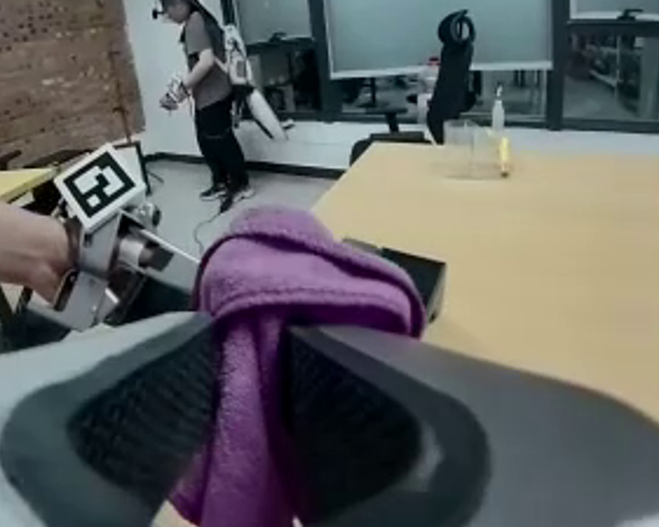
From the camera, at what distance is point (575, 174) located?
0.718 meters

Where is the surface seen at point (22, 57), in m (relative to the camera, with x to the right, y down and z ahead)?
(-2.293, -1.421, 1.732)

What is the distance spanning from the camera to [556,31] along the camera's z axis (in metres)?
1.727

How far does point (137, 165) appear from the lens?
2.252 meters

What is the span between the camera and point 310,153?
8.175ft

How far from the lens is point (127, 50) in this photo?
8.354ft

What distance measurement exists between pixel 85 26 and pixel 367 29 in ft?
7.846

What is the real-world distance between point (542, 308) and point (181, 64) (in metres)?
3.034

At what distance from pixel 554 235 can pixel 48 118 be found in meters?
3.186

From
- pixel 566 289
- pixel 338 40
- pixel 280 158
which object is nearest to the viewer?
pixel 566 289

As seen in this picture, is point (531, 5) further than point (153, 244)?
Yes

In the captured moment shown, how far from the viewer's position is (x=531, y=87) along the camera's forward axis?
209.4cm

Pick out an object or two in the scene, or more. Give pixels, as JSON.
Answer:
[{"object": "cloth", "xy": [254, 352]}]

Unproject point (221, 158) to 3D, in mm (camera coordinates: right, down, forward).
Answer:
(-675, -651, 2117)

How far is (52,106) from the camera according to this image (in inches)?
83.24

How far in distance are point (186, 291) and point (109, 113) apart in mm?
3262

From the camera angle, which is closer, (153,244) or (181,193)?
(153,244)

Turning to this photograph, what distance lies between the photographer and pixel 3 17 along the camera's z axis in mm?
1473
